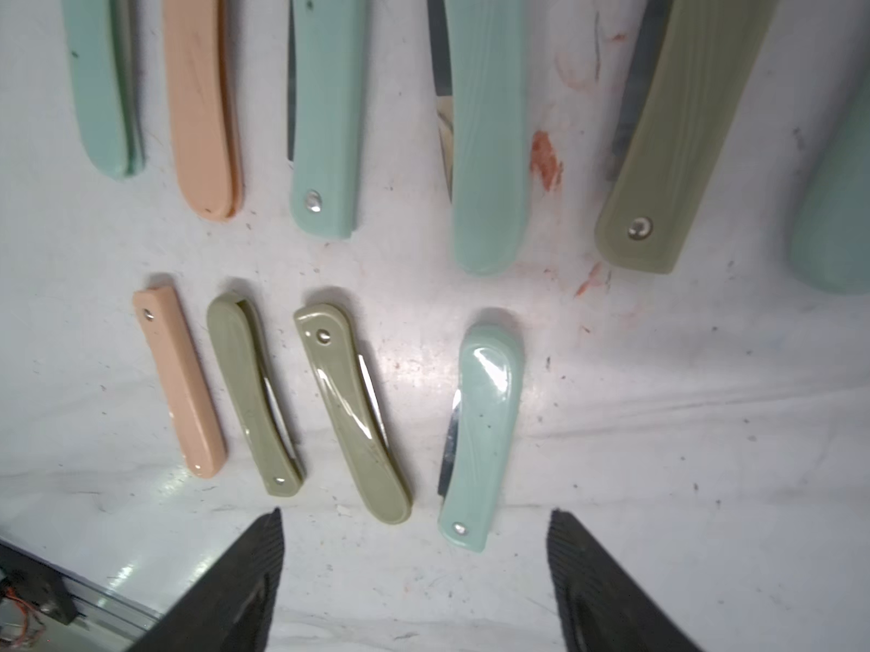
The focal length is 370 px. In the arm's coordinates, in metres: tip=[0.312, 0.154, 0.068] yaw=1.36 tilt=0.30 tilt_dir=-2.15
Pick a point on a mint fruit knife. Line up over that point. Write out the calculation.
Mint fruit knife: pixel (485, 422)
Where the gripper would land: (452, 419)
Error right in the image ≈ 0.012 m
Error up in the image ≈ 0.005 m
Image right, in the arm's axes = (cos(yaw), sin(yaw)) = (cos(1.36), sin(1.36)) = (0.209, 0.978)
Image up, in the arm's axes = (-sin(yaw), cos(yaw)) = (-0.978, 0.209)
Move = error right × image right + error up × image up = 0.012 × (0.209, 0.978) + 0.005 × (-0.978, 0.209) = (-0.002, 0.013) m
Goal = tip + move = (0.312, 0.154) + (-0.002, 0.013) = (0.310, 0.167) m
Length of the move = √((-0.002)² + 0.013²) = 0.013 m
Lined up before the move (within 0.02 m)? 0.013 < 0.02, so yes
